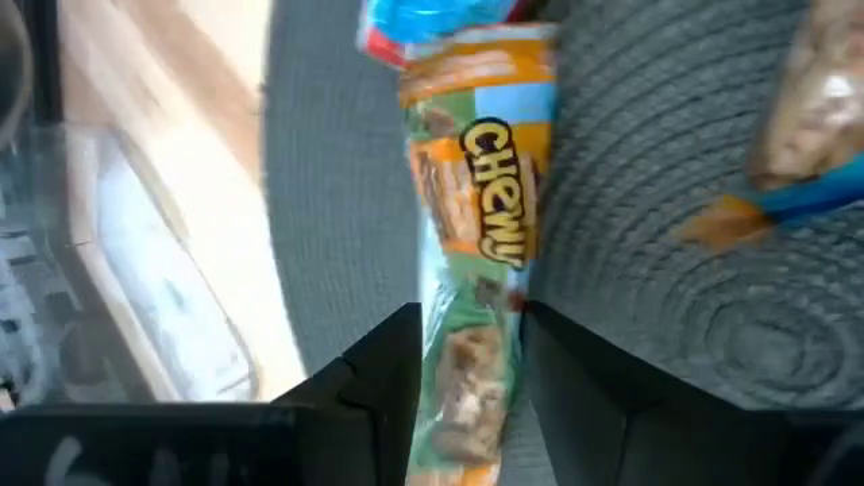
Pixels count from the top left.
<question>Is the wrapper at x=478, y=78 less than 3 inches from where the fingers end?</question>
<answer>yep</answer>
